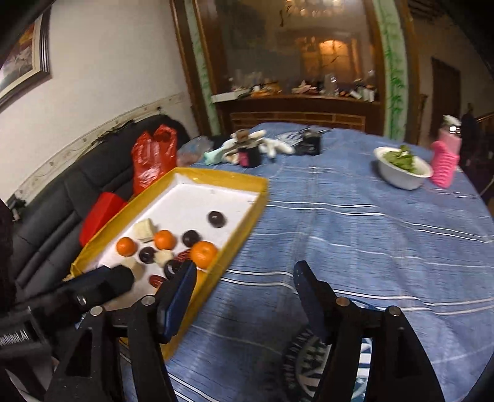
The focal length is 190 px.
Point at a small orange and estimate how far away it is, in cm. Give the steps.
Position in the image: (165, 240)
Endpoints: (165, 229), (165, 249)
Size in pixels = 249 − 229 = 20 px
True size ≈ 2.9 cm
Distance = focal length × true size / size in pixels = 190 × 2.9 / 20 = 27.6 cm
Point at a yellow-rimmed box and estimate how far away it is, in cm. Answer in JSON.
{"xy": [223, 186], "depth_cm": 38.1}
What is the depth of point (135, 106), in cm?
117.4
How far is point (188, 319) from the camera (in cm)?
17.9
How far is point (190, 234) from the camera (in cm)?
27.2
